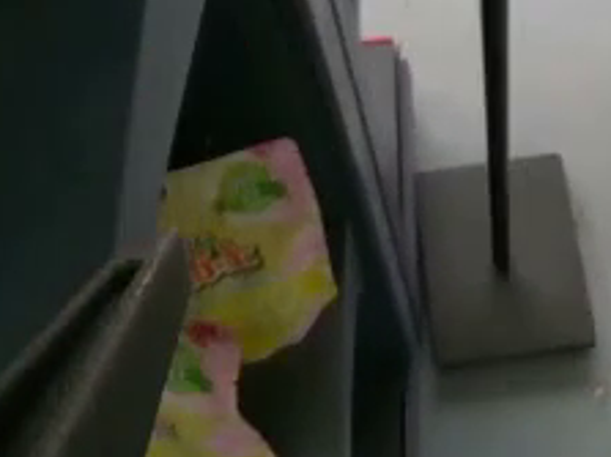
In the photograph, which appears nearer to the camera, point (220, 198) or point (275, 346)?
point (220, 198)

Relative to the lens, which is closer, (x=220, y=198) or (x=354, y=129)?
(x=220, y=198)

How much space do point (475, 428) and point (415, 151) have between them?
1.354 feet

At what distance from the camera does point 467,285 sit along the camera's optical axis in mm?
1202

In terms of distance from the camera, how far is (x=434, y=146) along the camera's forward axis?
4.335 feet

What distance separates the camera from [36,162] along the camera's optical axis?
0.309 meters

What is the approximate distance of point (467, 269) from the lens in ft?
3.965

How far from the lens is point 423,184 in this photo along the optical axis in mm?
1258

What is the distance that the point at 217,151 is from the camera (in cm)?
60.4

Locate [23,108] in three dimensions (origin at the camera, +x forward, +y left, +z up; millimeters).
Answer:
(320, 90, 39)

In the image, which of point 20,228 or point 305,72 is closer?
point 20,228

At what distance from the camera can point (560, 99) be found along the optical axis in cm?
131.9

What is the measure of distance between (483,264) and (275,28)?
73.1 cm

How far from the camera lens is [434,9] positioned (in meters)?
1.395

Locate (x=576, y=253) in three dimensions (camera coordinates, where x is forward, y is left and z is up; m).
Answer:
(1.189, -0.371, -0.034)

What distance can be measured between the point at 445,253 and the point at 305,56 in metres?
0.688

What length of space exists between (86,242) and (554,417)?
0.980 meters
